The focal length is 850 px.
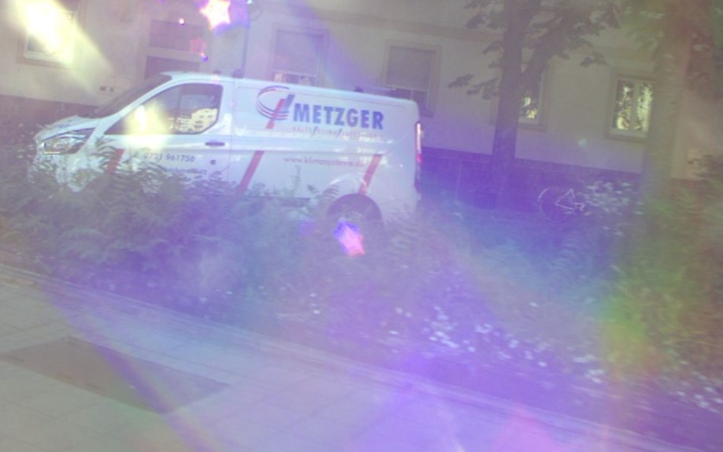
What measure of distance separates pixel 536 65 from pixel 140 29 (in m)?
9.26

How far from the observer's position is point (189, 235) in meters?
6.22

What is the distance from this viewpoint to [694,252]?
576 centimetres

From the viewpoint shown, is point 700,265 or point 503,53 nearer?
point 700,265

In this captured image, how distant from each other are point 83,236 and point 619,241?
405cm

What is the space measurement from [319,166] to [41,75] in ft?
38.1

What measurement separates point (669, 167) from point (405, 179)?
11.9 feet

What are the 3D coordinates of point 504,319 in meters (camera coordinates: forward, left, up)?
(5.87, -0.91, -0.58)

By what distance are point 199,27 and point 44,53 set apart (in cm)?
387

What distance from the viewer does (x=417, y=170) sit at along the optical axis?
10842mm

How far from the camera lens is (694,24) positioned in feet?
25.0

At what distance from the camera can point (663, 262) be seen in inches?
273

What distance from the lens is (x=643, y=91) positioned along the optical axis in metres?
23.7

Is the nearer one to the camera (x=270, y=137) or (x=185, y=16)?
(x=270, y=137)

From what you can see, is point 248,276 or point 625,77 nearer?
point 248,276

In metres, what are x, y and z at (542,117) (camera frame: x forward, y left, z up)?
(23.08, -4.65, 2.77)

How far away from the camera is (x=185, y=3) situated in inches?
799

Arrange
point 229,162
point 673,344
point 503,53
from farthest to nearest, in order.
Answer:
point 503,53
point 229,162
point 673,344

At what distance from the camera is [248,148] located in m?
9.92

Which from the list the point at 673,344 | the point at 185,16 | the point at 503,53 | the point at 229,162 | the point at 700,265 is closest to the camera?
the point at 673,344

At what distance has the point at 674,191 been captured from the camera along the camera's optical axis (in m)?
7.95

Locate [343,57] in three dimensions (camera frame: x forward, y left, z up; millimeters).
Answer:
(21806, 495, 4177)

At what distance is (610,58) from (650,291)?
59.4 feet
